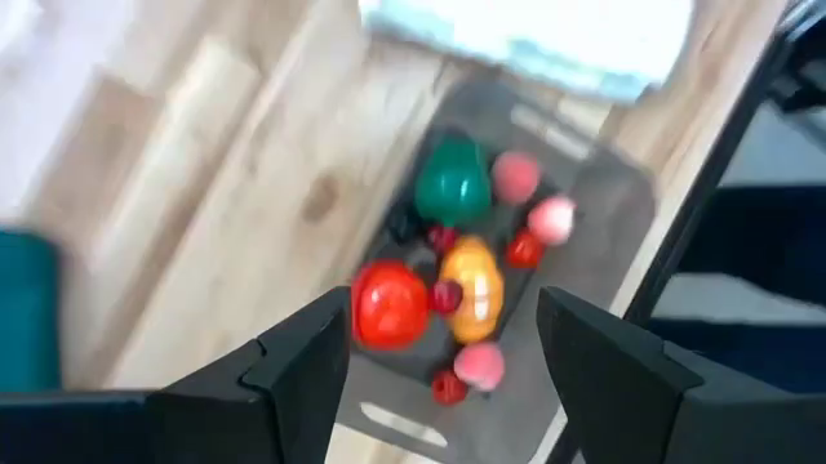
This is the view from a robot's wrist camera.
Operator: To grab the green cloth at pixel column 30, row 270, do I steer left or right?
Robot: left
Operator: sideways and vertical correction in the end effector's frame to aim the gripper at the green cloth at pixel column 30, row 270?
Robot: 23 centimeters to the left and 5 centimeters down
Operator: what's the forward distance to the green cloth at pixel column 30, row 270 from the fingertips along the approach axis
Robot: 12 centimeters
